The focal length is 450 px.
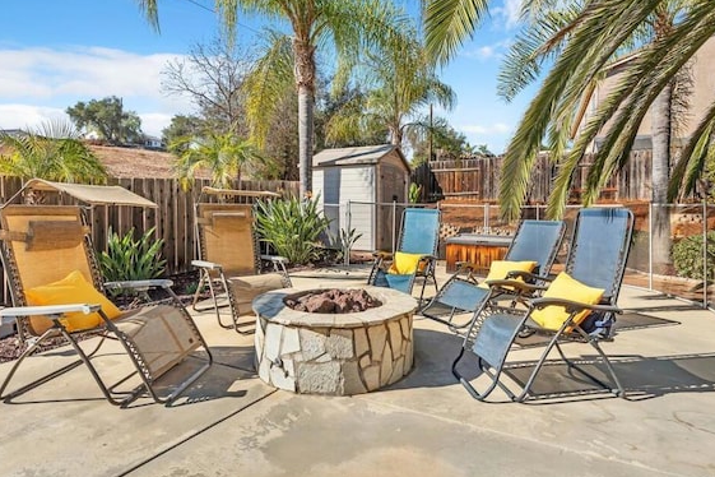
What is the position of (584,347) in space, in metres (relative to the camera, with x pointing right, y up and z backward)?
(2.00, -0.96, -3.98)

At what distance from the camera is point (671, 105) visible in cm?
726

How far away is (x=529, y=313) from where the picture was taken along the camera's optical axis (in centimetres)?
294

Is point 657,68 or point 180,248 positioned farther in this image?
point 180,248

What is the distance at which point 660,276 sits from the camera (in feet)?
24.0

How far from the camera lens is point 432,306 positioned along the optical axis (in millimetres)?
5530

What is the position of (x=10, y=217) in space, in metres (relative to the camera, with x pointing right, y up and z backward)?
(-2.59, 0.16, -3.39)

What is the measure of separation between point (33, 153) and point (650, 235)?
843 cm

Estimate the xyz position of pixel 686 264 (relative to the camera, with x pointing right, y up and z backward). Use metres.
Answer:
(5.06, -0.40, -6.90)

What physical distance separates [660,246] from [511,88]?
3.40m

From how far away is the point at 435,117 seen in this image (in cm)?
1958

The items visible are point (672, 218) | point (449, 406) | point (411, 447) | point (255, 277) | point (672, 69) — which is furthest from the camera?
point (672, 218)

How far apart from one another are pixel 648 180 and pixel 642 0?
10.3m

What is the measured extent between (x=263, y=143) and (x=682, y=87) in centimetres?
831

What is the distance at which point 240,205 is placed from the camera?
5.63 m

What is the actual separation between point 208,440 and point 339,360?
36.5 inches

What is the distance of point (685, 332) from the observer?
177 inches

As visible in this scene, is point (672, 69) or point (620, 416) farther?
point (672, 69)

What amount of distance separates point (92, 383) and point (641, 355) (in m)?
4.33

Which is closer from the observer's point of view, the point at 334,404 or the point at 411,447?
the point at 411,447

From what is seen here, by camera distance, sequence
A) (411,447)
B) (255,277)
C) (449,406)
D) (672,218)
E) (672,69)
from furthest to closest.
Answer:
1. (672,218)
2. (255,277)
3. (672,69)
4. (449,406)
5. (411,447)

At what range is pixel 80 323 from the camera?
3227 millimetres

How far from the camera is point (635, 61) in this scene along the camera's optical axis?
3895 millimetres
